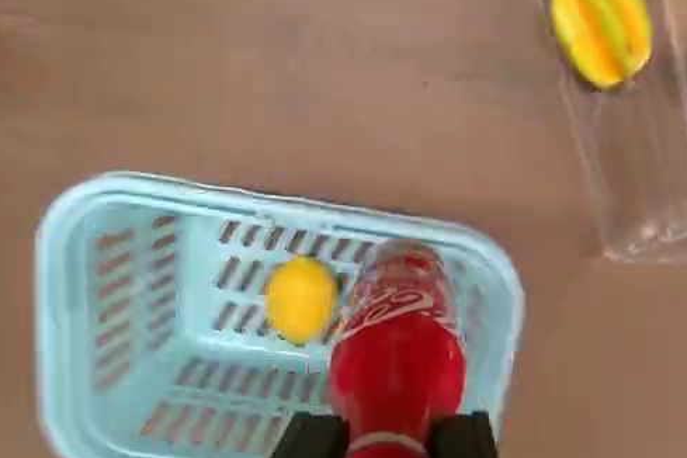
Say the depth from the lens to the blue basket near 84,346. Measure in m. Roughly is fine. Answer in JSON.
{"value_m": 0.39}
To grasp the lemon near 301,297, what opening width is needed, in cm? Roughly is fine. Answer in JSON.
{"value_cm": 7}
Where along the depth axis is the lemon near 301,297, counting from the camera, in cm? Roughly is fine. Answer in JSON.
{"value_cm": 50}
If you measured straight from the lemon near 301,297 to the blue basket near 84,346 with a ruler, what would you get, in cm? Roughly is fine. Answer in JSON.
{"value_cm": 17}
